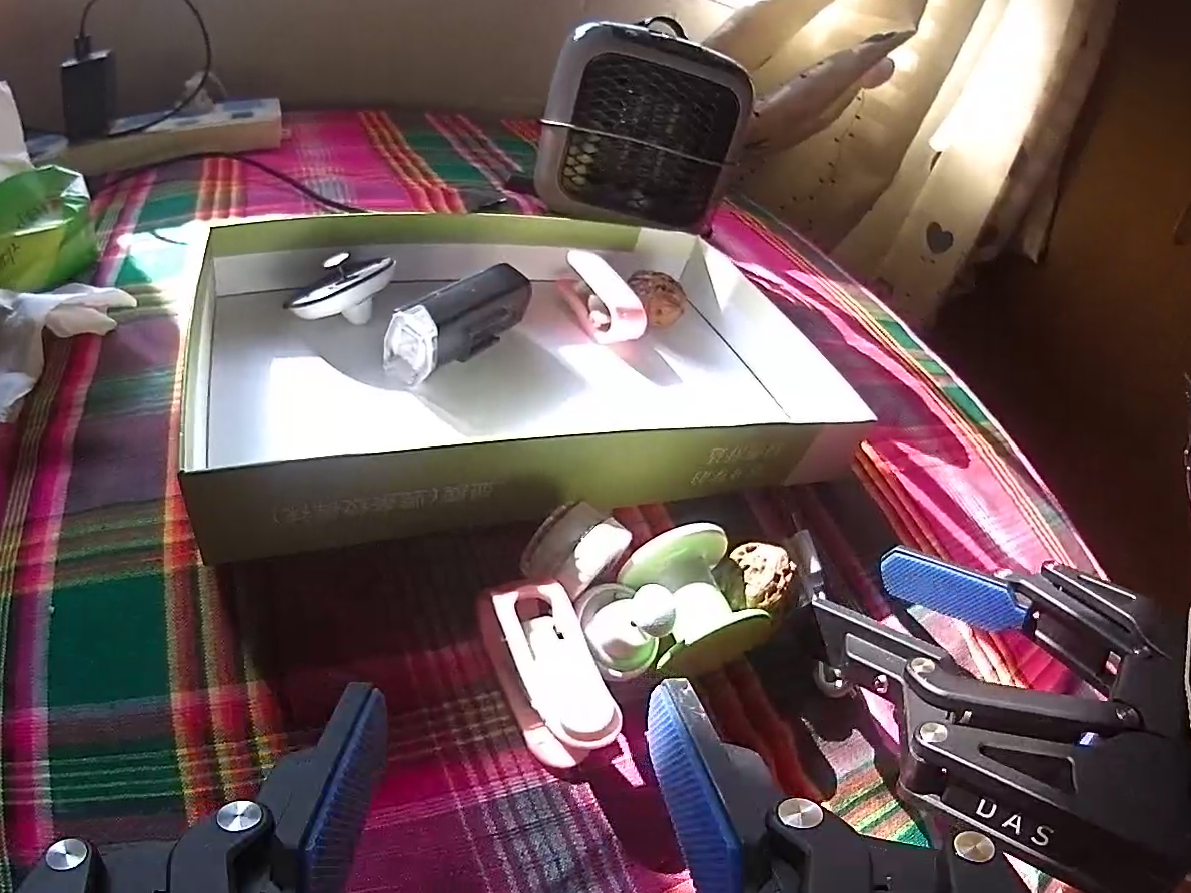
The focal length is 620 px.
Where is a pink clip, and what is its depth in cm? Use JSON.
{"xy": [552, 685], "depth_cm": 13.7}
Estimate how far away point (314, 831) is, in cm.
7.5
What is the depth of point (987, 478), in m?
0.286
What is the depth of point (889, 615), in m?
0.200
